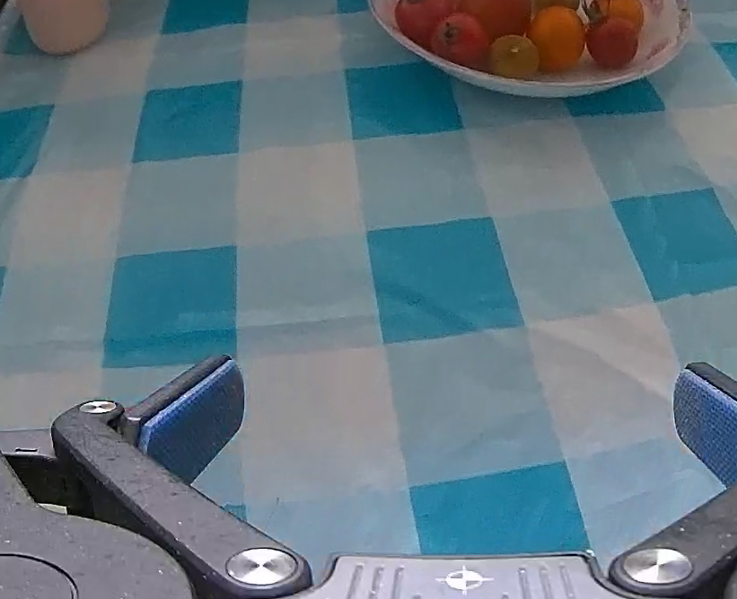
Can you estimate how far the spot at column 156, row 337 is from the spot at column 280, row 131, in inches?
~4.8 in
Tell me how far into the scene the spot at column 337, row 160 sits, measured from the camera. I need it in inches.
~12.2 in
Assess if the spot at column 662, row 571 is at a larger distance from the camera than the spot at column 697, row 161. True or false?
False
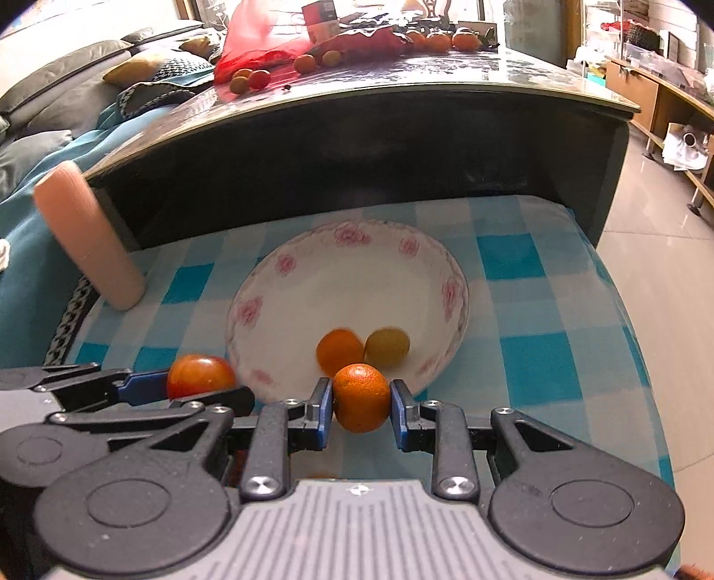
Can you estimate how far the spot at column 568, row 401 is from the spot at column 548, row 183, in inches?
~9.1 in
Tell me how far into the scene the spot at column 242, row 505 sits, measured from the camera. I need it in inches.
~2.1 in
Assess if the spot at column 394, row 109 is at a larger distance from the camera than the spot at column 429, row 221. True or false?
False
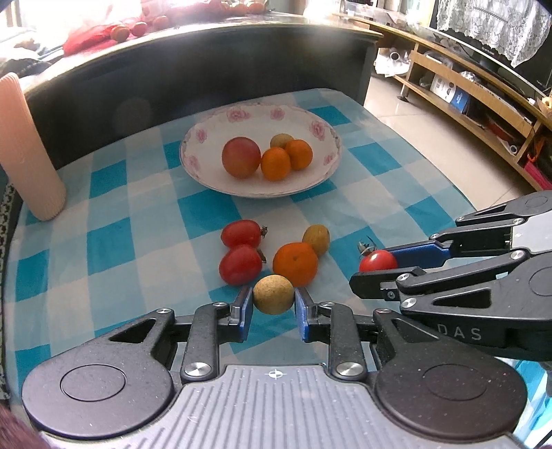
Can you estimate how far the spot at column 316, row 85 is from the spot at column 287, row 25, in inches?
~5.4 in
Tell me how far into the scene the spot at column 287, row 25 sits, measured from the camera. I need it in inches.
~11.1 in
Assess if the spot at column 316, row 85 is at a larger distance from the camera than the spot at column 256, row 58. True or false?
True
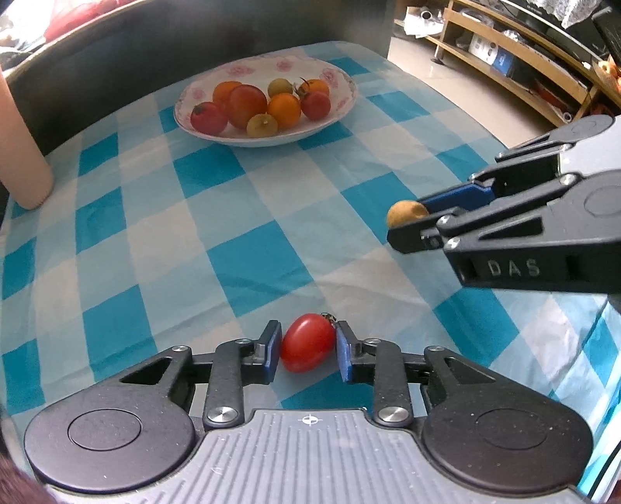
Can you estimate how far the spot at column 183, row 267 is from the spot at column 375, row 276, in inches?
~5.1 in
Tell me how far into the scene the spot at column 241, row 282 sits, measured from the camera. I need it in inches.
~7.2 in
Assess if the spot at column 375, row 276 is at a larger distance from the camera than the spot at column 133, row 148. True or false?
False
